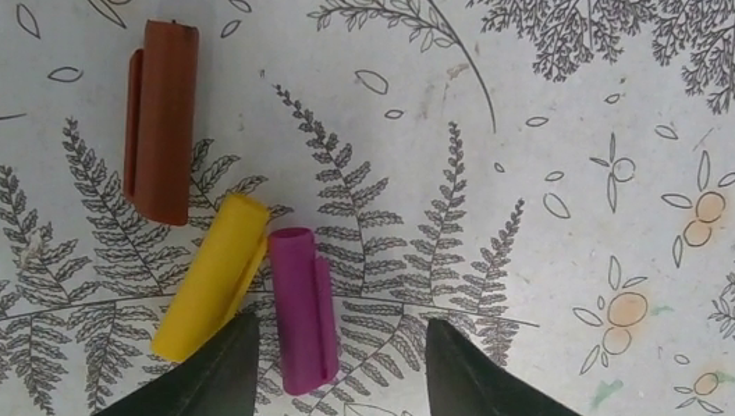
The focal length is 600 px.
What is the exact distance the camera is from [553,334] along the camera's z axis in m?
0.169

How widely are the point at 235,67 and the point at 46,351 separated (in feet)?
0.267

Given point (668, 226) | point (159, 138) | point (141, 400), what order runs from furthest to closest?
point (668, 226)
point (159, 138)
point (141, 400)

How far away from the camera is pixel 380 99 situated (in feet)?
0.473

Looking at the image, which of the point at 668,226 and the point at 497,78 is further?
the point at 668,226

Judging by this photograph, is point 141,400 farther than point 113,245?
No

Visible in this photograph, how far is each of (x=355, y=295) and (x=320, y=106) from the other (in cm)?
4.8

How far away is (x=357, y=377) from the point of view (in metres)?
0.159

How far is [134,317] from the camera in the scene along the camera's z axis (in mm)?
143

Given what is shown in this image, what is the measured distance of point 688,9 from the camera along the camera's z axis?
156mm

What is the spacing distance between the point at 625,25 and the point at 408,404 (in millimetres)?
114

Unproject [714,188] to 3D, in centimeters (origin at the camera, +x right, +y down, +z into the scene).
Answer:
(9.7, -0.5, 17.0)

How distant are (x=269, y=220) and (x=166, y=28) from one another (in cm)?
4.8

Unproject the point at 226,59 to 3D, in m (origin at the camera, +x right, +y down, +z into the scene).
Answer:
(-0.031, -0.033, 0.135)

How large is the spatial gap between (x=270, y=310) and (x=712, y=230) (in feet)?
0.417

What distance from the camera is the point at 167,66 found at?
12.4cm

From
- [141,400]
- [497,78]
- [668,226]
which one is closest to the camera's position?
[141,400]

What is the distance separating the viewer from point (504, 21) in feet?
0.480

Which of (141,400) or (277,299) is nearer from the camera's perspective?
(141,400)

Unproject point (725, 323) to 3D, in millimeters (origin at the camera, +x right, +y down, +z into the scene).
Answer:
(110, 36, 182)

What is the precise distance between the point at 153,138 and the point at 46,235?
1.42 inches

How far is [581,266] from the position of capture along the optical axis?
0.545ft

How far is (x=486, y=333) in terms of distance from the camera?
0.540ft
